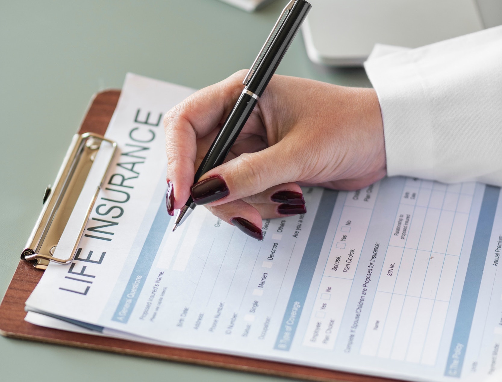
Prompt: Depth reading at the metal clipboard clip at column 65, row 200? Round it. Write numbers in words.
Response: Nineteen inches.

